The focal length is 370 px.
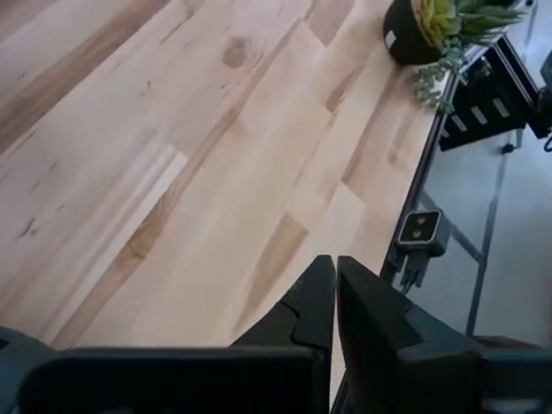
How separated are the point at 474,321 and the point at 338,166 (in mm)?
1955

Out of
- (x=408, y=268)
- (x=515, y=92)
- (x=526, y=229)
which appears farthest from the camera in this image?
(x=526, y=229)

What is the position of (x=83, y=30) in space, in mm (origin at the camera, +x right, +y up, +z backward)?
(-134, 124, -272)

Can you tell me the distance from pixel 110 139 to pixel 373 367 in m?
0.255

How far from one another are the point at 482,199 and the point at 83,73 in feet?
7.759

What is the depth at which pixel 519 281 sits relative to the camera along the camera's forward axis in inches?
89.75

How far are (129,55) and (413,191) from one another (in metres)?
0.336

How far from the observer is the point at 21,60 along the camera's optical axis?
24.9 cm

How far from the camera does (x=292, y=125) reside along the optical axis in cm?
36.3

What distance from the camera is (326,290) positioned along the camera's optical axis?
0.079 m

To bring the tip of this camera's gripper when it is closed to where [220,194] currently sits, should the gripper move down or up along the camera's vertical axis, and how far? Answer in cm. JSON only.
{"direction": "up", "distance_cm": 3.0}

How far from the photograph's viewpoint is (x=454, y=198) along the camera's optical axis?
199.8cm

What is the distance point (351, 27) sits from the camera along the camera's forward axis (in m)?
0.437

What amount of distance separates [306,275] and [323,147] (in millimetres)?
304

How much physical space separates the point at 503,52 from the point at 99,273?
0.718 meters

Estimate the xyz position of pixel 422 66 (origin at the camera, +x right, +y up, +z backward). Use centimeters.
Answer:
(20.1, 19.3, -49.5)

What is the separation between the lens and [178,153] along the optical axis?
11.64 inches

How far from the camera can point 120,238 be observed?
0.864 ft

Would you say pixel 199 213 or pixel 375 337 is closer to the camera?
pixel 375 337

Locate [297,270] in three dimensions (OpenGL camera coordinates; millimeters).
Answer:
(20, -58, -338)

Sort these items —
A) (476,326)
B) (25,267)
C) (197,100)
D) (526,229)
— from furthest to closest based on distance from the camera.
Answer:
(526,229) → (476,326) → (197,100) → (25,267)

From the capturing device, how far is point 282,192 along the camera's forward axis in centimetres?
34.3

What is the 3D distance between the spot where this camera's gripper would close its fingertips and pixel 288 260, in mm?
228

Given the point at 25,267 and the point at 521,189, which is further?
the point at 521,189

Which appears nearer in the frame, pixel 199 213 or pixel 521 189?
pixel 199 213

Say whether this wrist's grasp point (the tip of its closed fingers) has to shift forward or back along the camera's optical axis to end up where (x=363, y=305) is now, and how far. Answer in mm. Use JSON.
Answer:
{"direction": "back", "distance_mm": 36}

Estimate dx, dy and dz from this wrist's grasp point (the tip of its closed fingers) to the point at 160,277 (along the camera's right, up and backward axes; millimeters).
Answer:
(-101, -31, -165)
